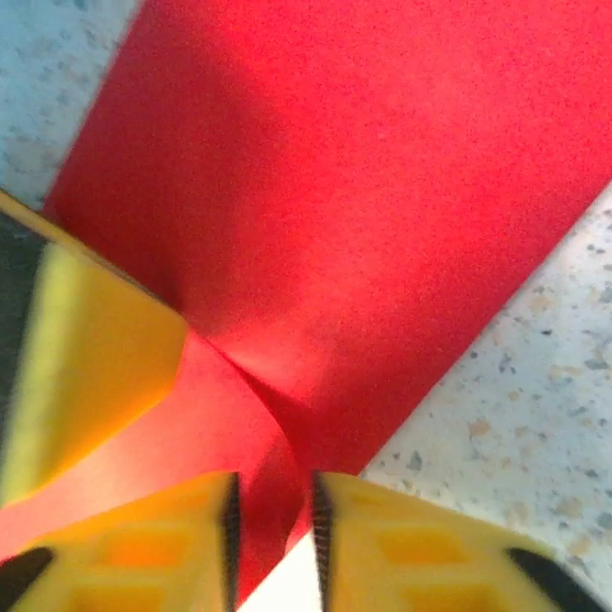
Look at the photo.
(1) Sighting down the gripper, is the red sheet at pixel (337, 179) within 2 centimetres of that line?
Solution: no
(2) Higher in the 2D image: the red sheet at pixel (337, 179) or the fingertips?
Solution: the red sheet at pixel (337, 179)
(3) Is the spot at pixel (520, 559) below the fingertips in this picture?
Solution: yes
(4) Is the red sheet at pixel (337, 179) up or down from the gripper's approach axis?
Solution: up
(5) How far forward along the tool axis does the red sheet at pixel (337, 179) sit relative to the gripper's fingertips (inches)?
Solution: 1.1 inches
